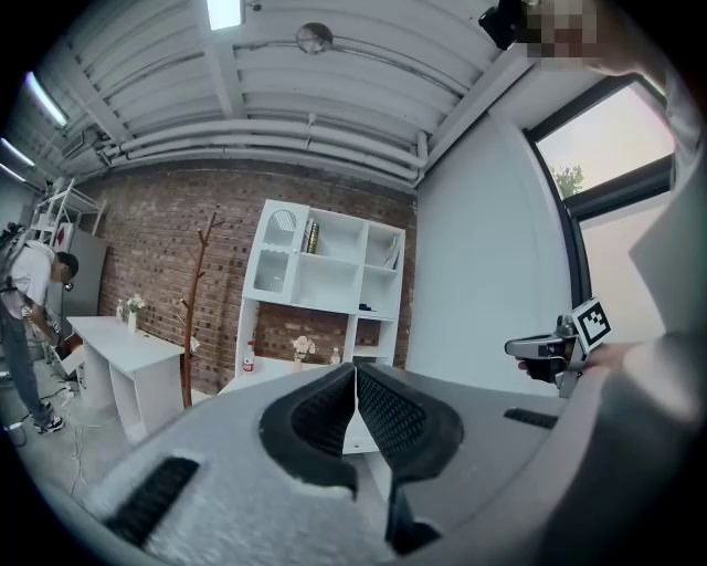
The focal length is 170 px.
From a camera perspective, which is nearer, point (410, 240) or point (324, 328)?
point (324, 328)

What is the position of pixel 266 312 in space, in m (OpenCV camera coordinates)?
(-0.663, 0.232, 1.199)

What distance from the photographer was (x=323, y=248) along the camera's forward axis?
1274 millimetres

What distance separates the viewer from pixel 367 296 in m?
1.312

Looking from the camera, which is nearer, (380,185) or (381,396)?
(381,396)

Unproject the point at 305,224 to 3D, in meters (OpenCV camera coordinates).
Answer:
(-0.300, -0.368, 1.013)

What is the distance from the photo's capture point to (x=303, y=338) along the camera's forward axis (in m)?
1.074

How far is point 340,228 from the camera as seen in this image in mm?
1258

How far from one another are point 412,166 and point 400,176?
0.503 ft

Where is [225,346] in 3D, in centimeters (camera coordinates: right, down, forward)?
(-100.0, 50.8, 108.6)

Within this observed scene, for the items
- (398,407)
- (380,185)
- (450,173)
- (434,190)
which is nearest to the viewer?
(398,407)

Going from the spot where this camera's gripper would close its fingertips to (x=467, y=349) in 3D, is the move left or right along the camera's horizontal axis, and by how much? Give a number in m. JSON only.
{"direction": "right", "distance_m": 0.697}

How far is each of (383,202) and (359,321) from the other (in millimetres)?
1158

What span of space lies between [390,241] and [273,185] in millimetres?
1179

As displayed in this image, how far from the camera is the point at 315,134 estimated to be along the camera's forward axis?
1.008 meters

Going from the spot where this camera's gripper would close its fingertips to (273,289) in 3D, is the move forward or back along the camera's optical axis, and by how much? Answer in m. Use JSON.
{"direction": "forward", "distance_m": 0.822}

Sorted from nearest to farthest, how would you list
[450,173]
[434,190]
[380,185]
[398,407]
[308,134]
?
1. [398,407]
2. [308,134]
3. [450,173]
4. [434,190]
5. [380,185]

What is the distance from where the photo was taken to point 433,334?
1.169 m

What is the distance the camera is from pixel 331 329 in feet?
4.248

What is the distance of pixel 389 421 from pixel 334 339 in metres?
1.287

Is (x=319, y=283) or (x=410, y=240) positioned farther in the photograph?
(x=410, y=240)

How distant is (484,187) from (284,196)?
1575 mm

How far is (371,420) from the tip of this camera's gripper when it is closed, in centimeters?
4.1

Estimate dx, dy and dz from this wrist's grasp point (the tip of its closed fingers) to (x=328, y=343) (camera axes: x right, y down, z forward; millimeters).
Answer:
(-198, 432, 1167)

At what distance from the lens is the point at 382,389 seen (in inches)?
3.23

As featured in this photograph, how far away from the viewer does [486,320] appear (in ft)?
2.577

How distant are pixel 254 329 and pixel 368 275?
3.271ft
